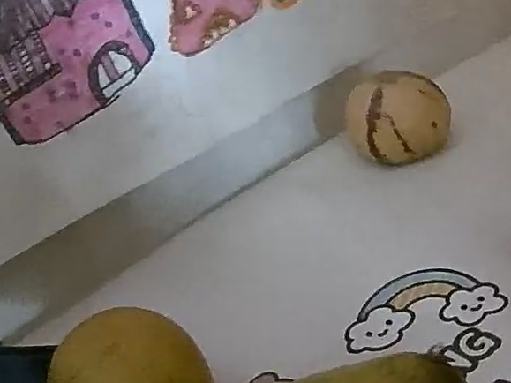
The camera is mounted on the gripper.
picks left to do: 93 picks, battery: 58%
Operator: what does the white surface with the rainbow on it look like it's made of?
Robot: it looks like it's made of paper.
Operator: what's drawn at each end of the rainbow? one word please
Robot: cloud
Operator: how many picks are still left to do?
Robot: 93 picks
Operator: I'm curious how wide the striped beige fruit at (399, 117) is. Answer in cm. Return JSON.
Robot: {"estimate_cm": 5.1}
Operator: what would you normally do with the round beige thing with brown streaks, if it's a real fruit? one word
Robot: eat
